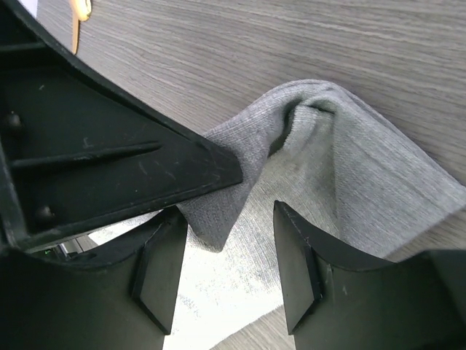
Measured against the claw, the cloth near 346,170 lies right.
To be level with the cloth near 346,170, the gripper must still advance 12 mm.
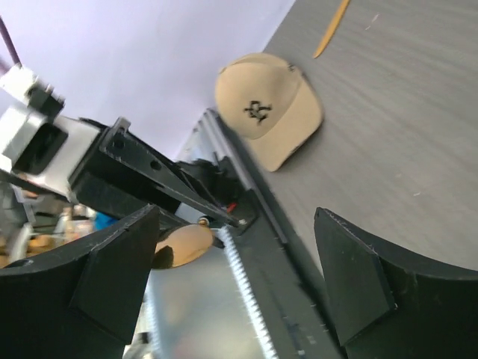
Measured against the claw, the tan cap near 266,101 lies right.
To be level with the tan cap near 266,101, the gripper must still advance 372 mm.
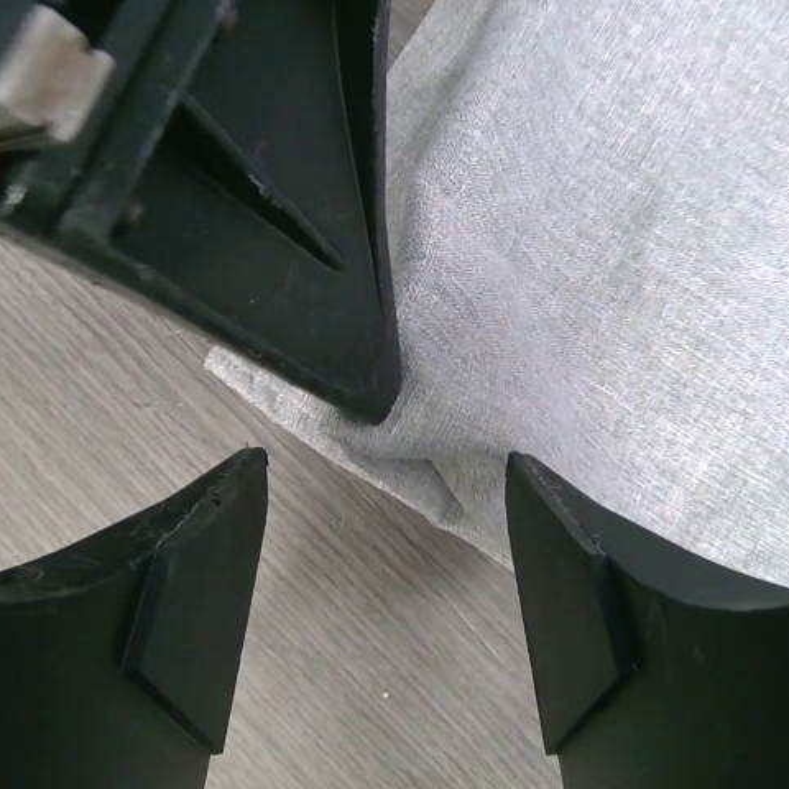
Measured against the claw, the cloth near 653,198 lies right.
To be level with the cloth, the gripper must still advance 109 mm.
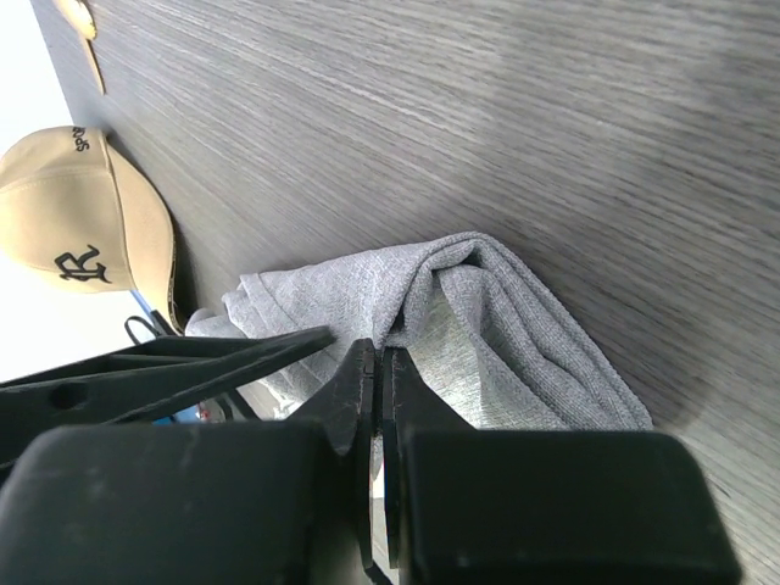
Measured against the claw, the tan cap lies left.
To be level with the tan cap, the gripper must still advance 235 mm.
